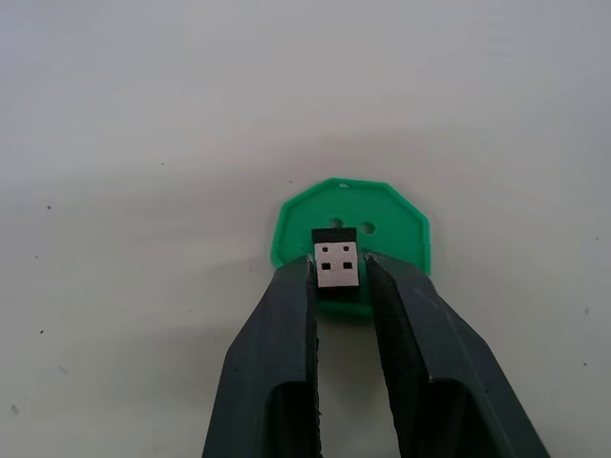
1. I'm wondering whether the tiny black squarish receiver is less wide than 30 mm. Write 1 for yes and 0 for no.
1
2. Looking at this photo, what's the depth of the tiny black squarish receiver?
approximately 101 mm
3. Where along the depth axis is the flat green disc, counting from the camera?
approximately 119 mm
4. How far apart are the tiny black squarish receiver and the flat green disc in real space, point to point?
approximately 23 mm
